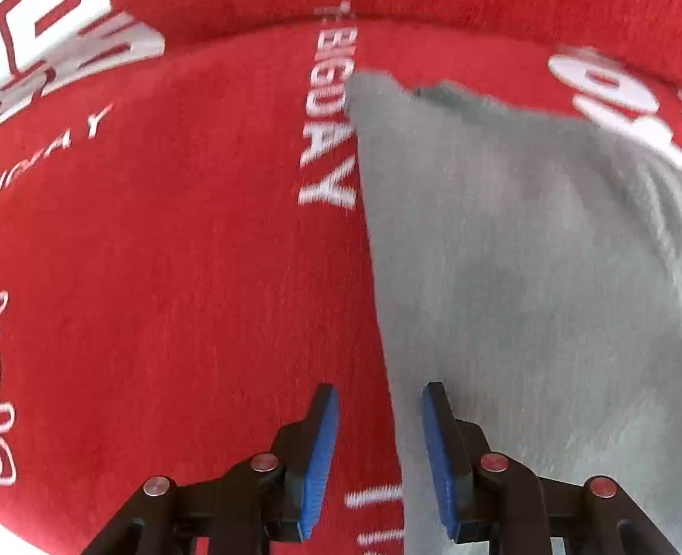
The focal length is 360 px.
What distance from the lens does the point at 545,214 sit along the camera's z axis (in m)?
0.145

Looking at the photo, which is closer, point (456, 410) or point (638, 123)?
point (456, 410)

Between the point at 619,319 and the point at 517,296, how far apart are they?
0.184ft

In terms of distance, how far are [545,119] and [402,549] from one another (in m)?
0.260

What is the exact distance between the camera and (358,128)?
0.178 m

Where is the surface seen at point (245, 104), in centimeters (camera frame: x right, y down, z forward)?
(-7.2, -12.6, 23.7)

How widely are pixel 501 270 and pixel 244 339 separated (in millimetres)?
132

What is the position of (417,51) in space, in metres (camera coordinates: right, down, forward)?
(0.056, -0.184, 0.247)

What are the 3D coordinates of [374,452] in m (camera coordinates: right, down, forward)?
(0.015, 0.085, 0.162)

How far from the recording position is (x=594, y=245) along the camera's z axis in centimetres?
13.9

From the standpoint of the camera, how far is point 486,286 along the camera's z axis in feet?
0.446

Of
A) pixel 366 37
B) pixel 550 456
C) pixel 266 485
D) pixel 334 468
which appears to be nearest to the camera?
pixel 266 485

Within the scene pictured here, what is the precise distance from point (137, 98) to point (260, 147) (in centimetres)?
13.9

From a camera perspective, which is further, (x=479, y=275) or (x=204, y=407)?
(x=204, y=407)

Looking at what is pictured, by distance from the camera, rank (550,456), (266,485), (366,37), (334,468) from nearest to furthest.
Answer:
(266,485), (550,456), (334,468), (366,37)

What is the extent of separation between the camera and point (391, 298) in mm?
144

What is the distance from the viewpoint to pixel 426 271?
14.2 cm

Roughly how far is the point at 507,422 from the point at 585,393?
39mm

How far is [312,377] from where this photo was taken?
176 mm

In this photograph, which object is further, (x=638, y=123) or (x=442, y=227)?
(x=638, y=123)

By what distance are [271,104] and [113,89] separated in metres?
0.175

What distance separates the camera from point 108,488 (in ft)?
0.568

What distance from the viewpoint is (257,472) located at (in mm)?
74
